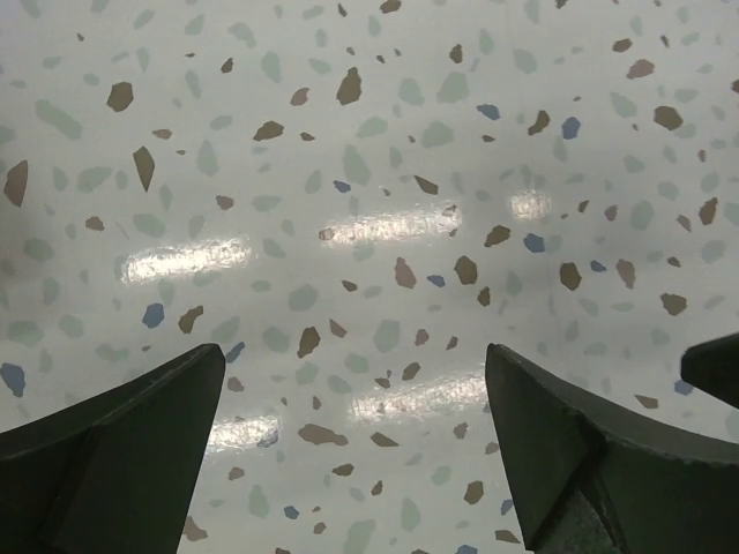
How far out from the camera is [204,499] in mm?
276

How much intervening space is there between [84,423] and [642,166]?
0.34 m

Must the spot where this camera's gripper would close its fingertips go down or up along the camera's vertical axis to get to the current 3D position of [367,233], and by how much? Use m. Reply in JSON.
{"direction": "up", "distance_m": 0.054}

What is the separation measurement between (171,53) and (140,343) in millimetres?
179

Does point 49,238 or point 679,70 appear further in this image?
point 679,70

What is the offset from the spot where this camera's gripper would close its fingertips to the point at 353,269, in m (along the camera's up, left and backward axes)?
(0.031, 0.006, -0.136)

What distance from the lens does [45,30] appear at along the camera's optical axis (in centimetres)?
26.8

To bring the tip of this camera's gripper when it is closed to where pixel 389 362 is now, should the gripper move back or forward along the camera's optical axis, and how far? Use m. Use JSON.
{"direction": "forward", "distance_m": 0.139}

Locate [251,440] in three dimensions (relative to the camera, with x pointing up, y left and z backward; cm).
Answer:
(-9.9, 7.8, -27.9)

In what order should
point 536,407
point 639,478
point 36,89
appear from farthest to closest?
point 36,89, point 536,407, point 639,478

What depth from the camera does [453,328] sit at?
0.29m

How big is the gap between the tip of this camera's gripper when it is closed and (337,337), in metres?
0.14

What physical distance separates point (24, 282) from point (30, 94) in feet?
0.37

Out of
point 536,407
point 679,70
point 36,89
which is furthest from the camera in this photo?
point 679,70

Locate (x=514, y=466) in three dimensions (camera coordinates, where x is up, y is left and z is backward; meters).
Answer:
(-0.050, -0.037, -0.119)

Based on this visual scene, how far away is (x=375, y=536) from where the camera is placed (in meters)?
0.29

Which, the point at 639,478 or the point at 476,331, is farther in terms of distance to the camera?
the point at 476,331

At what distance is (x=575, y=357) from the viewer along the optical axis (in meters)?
0.30

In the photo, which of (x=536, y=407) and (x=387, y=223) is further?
(x=387, y=223)

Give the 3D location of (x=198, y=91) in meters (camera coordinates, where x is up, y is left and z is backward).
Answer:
(0.117, 0.111, -0.276)

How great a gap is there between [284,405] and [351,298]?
79 millimetres

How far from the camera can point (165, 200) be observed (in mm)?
274

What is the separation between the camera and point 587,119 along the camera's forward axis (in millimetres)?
299

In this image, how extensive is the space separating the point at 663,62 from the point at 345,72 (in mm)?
218

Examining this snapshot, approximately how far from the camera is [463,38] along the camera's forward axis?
292 millimetres

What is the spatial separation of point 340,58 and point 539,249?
0.585 ft

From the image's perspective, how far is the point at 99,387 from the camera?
27.0 centimetres
